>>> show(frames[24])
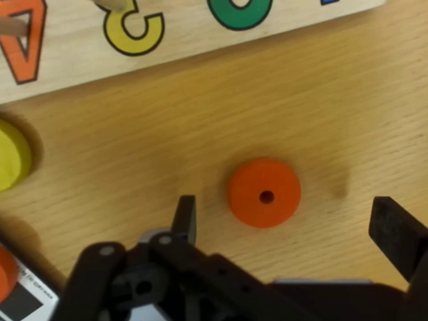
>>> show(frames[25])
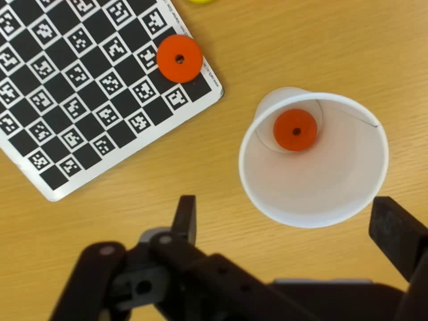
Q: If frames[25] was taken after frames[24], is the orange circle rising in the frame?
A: yes
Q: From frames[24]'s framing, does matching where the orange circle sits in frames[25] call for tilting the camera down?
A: yes
